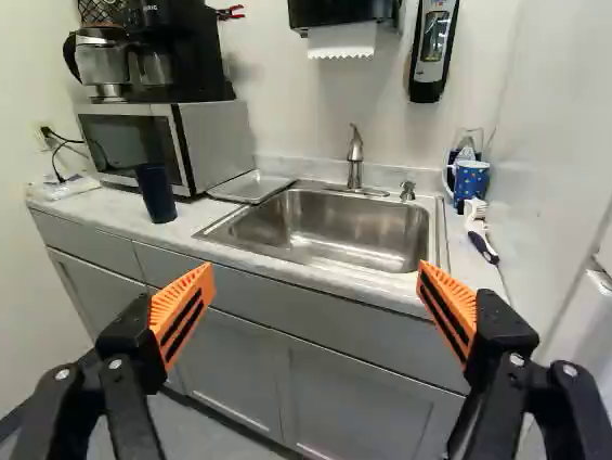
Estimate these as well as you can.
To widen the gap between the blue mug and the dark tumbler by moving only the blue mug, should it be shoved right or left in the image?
right
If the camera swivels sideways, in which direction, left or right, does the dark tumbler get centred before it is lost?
left
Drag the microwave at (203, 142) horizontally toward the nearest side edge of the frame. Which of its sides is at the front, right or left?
left
